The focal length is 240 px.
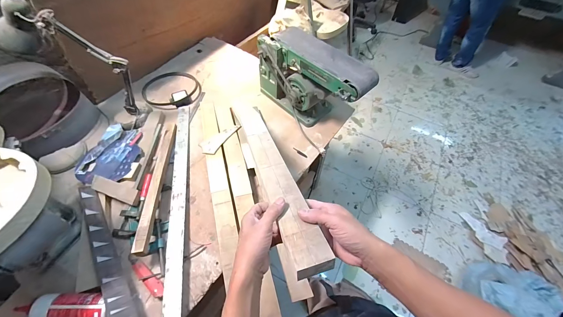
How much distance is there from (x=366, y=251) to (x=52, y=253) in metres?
0.864

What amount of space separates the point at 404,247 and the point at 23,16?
1.852m

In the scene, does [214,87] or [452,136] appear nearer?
[214,87]

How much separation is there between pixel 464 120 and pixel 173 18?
2128 mm

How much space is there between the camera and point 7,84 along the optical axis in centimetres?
81.8

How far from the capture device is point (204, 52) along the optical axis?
1.242m

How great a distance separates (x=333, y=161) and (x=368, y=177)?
0.842ft

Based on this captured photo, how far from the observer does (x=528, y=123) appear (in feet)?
6.279

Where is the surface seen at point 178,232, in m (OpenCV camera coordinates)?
(-0.306, 0.221, 0.720)

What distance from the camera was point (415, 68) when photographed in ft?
7.158

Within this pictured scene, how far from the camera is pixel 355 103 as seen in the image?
203.6 cm

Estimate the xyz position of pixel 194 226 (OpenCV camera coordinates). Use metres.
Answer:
(-0.275, 0.215, 0.764)

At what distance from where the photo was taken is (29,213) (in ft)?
1.561

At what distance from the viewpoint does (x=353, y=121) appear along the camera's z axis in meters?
1.904

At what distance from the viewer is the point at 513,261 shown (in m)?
1.358

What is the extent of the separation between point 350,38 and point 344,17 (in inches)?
17.46

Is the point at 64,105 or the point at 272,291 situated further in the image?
the point at 64,105

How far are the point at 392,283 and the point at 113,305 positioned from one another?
2.108ft

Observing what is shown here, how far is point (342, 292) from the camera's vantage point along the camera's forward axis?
670 millimetres

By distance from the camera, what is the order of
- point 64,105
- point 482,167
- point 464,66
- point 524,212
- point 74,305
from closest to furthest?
point 74,305 → point 64,105 → point 524,212 → point 482,167 → point 464,66

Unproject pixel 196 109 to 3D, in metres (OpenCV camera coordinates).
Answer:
(-0.357, -0.206, 1.017)

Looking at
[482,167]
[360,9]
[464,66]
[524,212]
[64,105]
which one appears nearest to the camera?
[64,105]

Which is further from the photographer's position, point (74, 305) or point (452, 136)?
point (452, 136)
